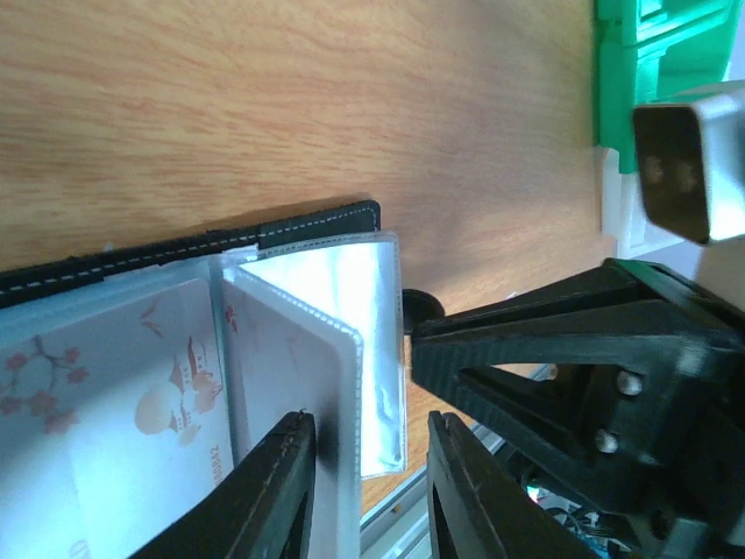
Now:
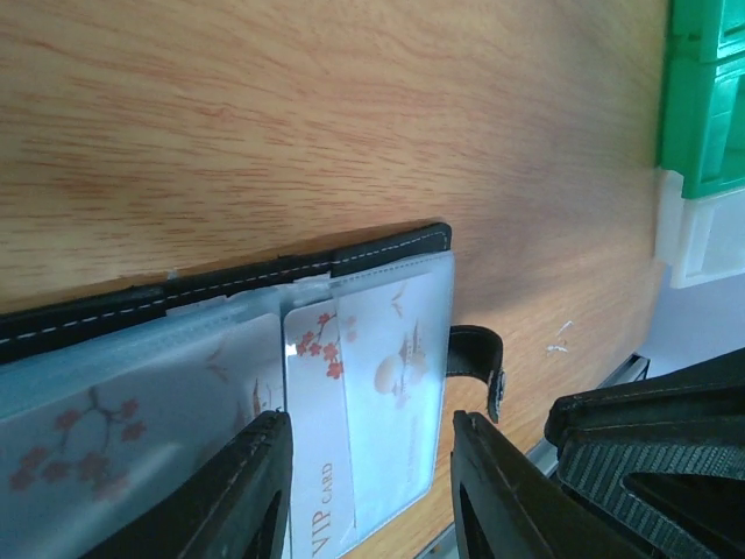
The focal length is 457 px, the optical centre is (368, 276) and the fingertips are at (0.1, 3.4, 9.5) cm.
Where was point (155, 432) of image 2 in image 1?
[97, 377]
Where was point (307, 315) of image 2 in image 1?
[237, 281]
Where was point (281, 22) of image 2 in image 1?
[192, 25]
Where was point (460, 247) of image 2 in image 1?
[390, 222]
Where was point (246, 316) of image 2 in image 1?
[176, 281]
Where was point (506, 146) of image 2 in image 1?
[429, 128]
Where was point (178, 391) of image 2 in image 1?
[116, 343]
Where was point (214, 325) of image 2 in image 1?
[148, 289]
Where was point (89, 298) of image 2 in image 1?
[32, 267]
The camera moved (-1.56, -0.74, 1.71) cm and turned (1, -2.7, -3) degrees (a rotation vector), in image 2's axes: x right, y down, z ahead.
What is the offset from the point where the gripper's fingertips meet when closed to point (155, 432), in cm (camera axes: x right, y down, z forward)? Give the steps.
In image 1: (97, 377)
Lens distortion: small
Corrected for the turn = (97, 377) rotated by (-1, 2.7, 3) degrees = (119, 369)
Shift in y = 369 - 432 = -63 px
Pixels from centre = 369 - 276 = 93 px
Depth = (focal length * move down - pixels from centre * move ahead) / shift = (457 * (-0.74) - 93 * 1.71) / (-63) = (-338.18 - 159.03) / (-63) = -497.21 / (-63) = 7.9 cm
Right of the camera = (x - centre x) * depth / focal length = (155 - 368) * 7.9 / 457 = -3.7 cm
Down from the camera = (y - centre y) * depth / focal length = (432 - 276) * 7.9 / 457 = 2.7 cm
Offset = (right, down, depth) - fingertips = (-3.7, 2.7, 7.9) - (0.1, 3.4, 9.5) = (-3.8, -0.7, -1.6) cm
Between the fingers? maybe
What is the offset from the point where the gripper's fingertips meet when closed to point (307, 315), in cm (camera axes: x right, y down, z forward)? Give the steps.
In image 1: (237, 281)
Lens distortion: small
Corrected for the turn = (237, 281) rotated by (-1, 2.7, 3) degrees = (260, 283)
Shift in x = 260 - 307 = -47 px
Pixels from centre = 260 - 368 = -108 px
Depth = (focal length * move right - pixels from centre * move ahead) / shift = (457 * (-1.56) - (-108) * 1.71) / (-47) = (-712.92 - (-184.68)) / (-47) = -528.24 / (-47) = 11.2 cm
Right of the camera = (x - centre x) * depth / focal length = (307 - 368) * 11.2 / 457 = -1.5 cm
Down from the camera = (y - centre y) * depth / focal length = (315 - 276) * 11.2 / 457 = 1.0 cm
Offset = (right, down, depth) - fingertips = (-1.5, 1.0, 11.2) - (0.1, 3.4, 9.5) = (-1.6, -2.4, 1.7) cm
Between the fingers? no
